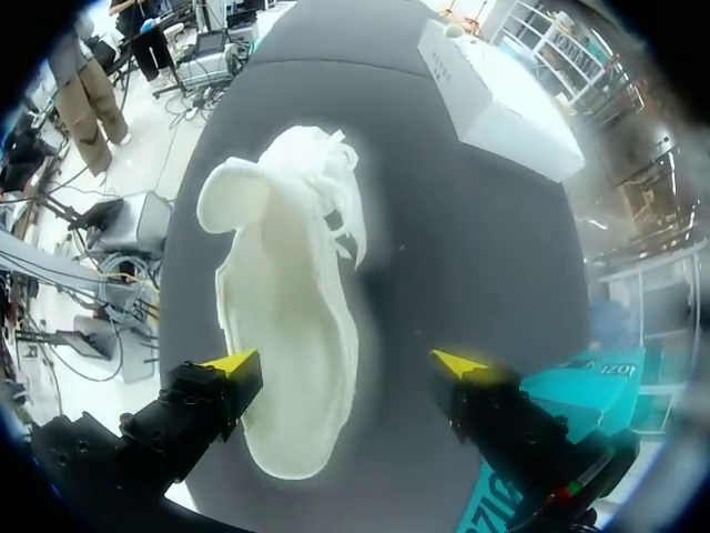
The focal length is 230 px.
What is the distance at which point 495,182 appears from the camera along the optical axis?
0.28 meters

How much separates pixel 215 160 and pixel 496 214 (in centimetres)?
38.0

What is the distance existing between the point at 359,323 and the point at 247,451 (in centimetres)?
18.9

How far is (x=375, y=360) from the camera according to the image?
0.21 meters

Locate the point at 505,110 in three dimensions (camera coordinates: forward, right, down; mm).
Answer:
(204, 211, -213)

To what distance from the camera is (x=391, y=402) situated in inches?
8.15

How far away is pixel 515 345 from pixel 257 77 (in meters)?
0.58

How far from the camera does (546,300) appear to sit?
0.844 feet

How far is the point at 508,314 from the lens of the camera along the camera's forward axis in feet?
0.80

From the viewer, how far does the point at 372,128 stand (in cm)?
27.4

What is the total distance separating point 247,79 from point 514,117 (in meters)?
0.43

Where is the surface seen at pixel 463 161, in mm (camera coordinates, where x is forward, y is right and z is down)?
(283, 167, -156)

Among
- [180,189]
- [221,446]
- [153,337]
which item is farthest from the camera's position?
[153,337]

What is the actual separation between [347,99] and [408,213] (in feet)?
0.68

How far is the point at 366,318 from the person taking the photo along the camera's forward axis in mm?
222

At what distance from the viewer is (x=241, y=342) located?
16.1 cm

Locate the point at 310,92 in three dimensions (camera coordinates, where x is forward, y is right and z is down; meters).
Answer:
(0.281, -0.057, -0.270)

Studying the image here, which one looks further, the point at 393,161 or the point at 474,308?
the point at 393,161

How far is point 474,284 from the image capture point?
9.63 inches

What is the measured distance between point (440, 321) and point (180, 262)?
0.954 ft

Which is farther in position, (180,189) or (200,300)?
(180,189)

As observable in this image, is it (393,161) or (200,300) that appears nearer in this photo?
(200,300)

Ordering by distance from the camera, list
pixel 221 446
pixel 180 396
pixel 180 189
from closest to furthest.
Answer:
pixel 180 396, pixel 221 446, pixel 180 189
